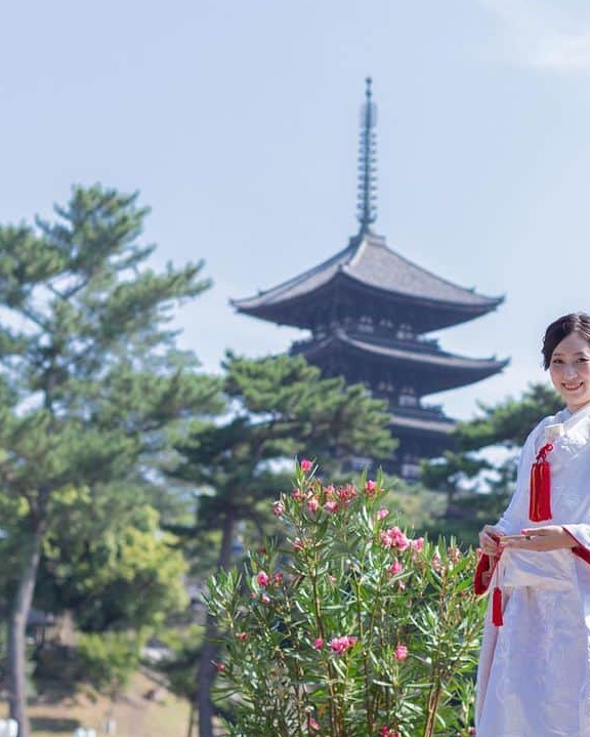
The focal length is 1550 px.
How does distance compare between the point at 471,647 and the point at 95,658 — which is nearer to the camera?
the point at 471,647

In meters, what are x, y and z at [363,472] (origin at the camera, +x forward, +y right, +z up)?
(6.02, 0.26, -0.40)

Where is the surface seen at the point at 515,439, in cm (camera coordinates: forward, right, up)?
(2550, 363, -117)

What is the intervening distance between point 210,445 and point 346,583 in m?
21.2

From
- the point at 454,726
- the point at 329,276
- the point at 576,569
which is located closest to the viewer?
the point at 576,569

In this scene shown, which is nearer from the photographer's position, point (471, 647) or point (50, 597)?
point (471, 647)

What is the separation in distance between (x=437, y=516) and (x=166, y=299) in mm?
6590

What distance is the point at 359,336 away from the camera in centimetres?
3797

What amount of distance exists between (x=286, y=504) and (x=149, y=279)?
23375mm

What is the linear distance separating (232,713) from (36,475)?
21665mm

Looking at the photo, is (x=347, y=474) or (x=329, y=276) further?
(x=329, y=276)

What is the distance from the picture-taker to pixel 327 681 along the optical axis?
524 cm

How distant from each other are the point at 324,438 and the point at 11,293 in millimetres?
6336

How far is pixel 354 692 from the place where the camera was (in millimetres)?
5241

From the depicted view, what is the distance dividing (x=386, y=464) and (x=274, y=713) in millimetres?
32512

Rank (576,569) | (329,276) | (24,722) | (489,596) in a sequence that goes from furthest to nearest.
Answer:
(329,276), (24,722), (489,596), (576,569)

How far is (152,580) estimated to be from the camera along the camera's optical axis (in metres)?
31.9

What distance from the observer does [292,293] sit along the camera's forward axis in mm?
38921

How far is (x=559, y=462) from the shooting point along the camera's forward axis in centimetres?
402

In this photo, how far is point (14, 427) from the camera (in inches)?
1032

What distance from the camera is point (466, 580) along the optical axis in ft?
17.5

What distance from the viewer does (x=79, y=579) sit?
32.0 m

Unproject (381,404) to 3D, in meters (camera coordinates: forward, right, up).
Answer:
(27.95, 1.56, -0.64)
